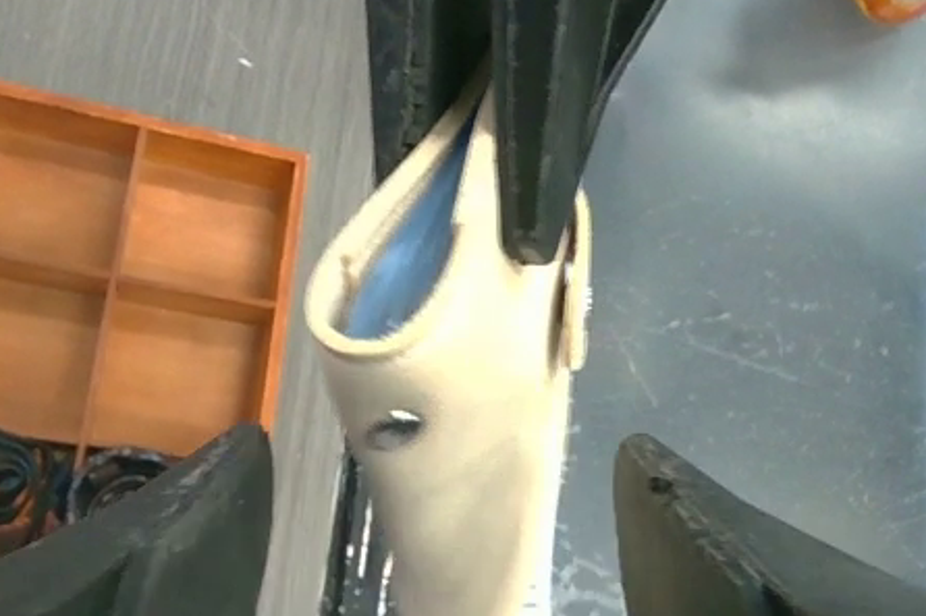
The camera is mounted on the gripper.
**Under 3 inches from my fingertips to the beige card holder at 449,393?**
Yes.

